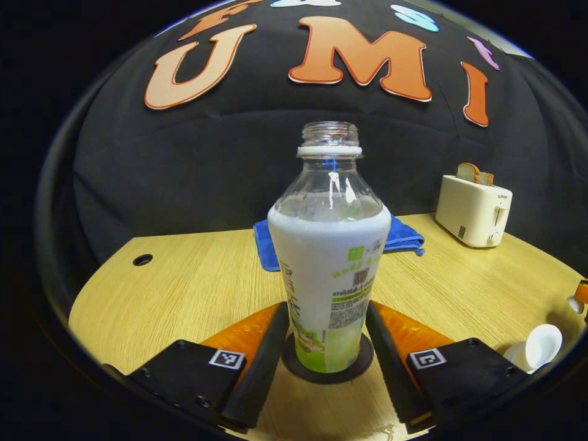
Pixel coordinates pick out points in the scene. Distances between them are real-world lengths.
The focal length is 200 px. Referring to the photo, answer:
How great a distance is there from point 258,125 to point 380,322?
0.424 metres

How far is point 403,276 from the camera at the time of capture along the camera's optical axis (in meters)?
0.263

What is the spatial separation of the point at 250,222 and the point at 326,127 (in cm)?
41.1

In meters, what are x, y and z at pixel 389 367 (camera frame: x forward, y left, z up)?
(0.062, -0.043, -0.084)

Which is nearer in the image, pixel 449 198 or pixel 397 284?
pixel 397 284

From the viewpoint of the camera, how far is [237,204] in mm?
442

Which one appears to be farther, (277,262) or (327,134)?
(277,262)

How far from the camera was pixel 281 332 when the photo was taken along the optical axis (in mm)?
115

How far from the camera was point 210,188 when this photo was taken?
41.9 cm

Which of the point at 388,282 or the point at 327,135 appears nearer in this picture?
the point at 327,135

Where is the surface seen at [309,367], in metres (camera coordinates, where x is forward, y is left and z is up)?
(0.123, -0.006, -0.144)

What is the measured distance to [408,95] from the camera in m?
0.324

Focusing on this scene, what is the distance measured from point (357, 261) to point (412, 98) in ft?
1.688

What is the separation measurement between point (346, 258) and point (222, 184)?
409 millimetres

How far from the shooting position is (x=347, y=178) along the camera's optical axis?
7.5cm

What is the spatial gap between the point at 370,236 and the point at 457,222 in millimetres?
453

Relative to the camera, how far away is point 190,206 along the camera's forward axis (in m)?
0.434

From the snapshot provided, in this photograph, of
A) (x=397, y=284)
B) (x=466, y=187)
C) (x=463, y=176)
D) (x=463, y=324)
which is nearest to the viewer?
(x=463, y=324)

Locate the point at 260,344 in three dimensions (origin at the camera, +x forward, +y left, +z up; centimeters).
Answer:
(8.7, 2.2, -7.6)

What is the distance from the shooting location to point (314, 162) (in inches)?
3.06

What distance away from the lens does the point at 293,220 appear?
0.229 ft

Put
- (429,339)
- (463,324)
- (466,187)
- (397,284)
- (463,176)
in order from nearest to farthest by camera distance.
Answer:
1. (429,339)
2. (463,324)
3. (397,284)
4. (466,187)
5. (463,176)

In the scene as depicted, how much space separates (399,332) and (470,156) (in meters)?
0.589
